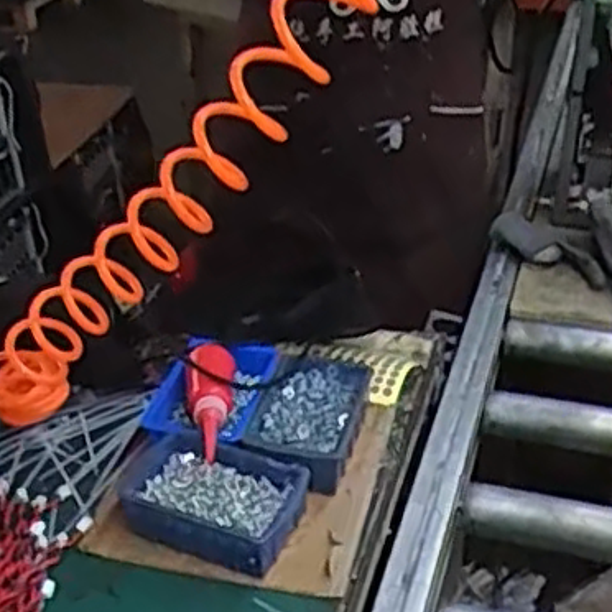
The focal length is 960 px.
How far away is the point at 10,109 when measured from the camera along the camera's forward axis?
2410 millimetres

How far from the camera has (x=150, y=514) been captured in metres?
0.811

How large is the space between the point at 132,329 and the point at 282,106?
336 millimetres

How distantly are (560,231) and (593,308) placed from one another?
0.195 m

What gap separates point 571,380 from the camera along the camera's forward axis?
46.93 inches

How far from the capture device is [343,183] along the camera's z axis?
1.201m

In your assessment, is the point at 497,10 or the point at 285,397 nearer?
the point at 285,397

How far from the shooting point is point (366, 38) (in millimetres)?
1160

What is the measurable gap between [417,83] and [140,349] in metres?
0.468

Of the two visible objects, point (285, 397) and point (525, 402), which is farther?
point (525, 402)

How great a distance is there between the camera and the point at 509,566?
1.256 metres

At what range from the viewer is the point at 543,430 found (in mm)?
1034

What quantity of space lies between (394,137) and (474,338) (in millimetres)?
271

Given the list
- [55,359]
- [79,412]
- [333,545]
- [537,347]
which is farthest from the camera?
[537,347]

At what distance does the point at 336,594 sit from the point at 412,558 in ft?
0.312

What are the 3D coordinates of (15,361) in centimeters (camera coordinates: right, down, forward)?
(-27.7, 5.2, 90.2)

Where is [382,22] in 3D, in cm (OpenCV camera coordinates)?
(8.8, -32.9, 114.5)

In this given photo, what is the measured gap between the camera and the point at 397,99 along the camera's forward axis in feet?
3.871

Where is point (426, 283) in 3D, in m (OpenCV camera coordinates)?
(0.155, -0.028, 1.255)

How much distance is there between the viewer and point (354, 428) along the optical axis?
90.8cm

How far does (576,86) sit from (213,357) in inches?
26.35

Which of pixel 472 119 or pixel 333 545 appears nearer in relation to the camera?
pixel 333 545

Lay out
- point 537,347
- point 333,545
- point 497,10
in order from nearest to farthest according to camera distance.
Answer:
point 333,545, point 537,347, point 497,10
